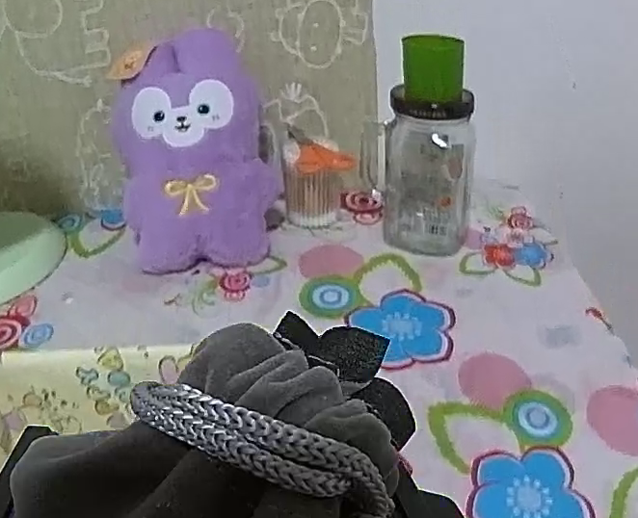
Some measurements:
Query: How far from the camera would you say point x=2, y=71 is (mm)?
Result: 536 mm
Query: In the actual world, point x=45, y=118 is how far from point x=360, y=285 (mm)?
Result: 372 mm
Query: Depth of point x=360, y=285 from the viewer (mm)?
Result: 494 mm
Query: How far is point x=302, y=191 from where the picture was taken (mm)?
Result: 557 mm
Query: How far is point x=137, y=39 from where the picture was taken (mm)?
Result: 540 mm
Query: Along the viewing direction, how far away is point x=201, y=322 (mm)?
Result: 459 mm
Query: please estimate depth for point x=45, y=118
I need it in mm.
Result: 570 mm
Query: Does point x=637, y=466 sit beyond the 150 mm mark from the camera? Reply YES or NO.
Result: YES
